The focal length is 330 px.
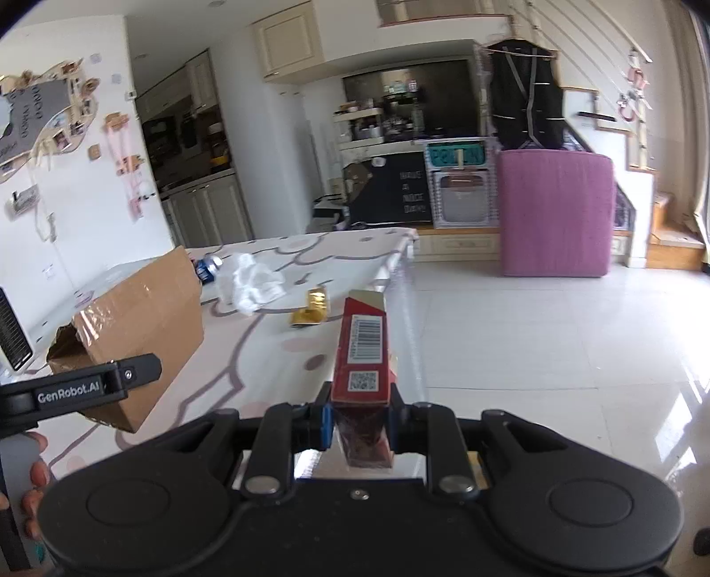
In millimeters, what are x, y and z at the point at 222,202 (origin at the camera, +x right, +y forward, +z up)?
(-1178, 2508, 884)

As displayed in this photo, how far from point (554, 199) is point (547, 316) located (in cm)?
66.6

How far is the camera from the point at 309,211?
8.398 ft

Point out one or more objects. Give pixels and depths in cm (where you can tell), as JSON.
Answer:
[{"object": "white heater", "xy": [11, 329]}, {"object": "red carton", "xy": [362, 355], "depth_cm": 12.4}, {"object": "gold wrapper", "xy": [311, 311], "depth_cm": 41.4}, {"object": "purple covered block", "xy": [555, 213], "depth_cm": 160.1}, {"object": "shiny tiled floor", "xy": [555, 355], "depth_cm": 127.4}]

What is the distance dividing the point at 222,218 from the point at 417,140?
5.686ft

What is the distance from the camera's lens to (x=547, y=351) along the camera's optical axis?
4.293 feet

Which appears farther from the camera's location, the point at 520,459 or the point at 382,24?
the point at 382,24

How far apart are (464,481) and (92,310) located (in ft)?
0.636

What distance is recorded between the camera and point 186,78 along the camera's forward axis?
201.4 centimetres

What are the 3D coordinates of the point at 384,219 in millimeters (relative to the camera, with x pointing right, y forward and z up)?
(156, 2279, 617)

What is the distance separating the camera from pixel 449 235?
2113 millimetres

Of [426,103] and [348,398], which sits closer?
[348,398]

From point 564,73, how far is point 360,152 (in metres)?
1.464

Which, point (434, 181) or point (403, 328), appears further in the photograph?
point (434, 181)

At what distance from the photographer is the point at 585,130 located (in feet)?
4.670

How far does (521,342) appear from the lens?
139.8 centimetres

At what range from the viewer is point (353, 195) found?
2274mm

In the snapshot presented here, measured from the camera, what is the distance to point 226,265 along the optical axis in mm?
494
